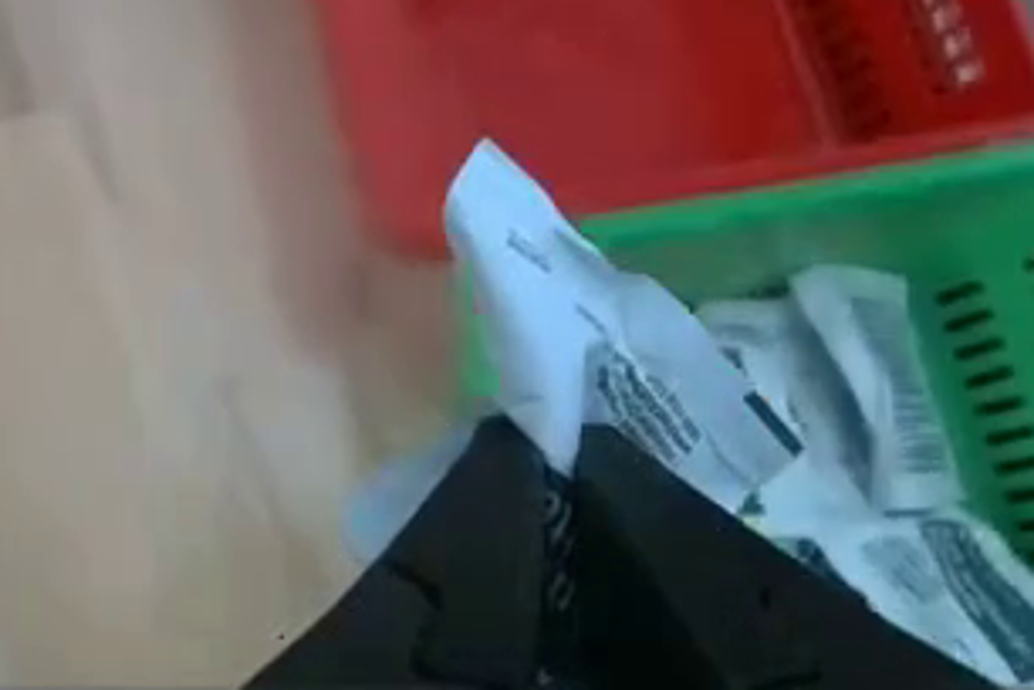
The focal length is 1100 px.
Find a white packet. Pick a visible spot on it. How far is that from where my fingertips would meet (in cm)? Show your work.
Where the fingertips would meet: at (553, 464), depth ≈ 10.9 cm
White packet: at (856, 302), depth ≈ 24.3 cm
Ahead = object depth - fingertip depth = 24.3 - 10.9 = 13.4 cm
Right of the fingertips ≈ 8.1 cm
Down from the fingertips ≈ -1.3 cm
Distance = √(ahead² + right² + down²) = √(13.4² + 8.1² + (-1.3)²) = 15.7 cm
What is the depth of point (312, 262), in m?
0.233
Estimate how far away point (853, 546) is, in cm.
21.6
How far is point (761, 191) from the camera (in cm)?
20.3
